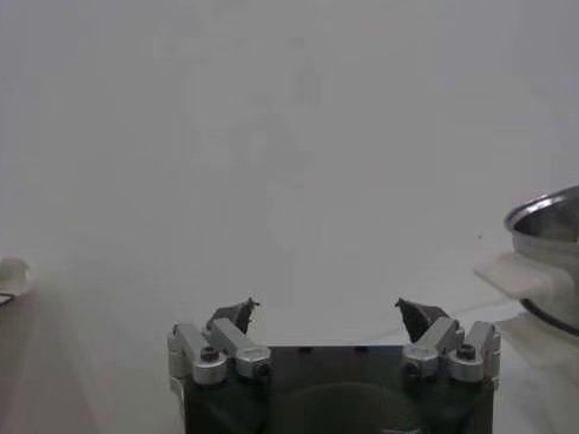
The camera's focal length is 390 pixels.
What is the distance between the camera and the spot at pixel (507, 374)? 49.8 cm.
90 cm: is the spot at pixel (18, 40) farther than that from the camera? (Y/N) N.
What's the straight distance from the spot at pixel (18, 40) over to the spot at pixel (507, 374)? 84.4 cm.
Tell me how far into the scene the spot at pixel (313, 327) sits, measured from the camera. 69.0 cm.
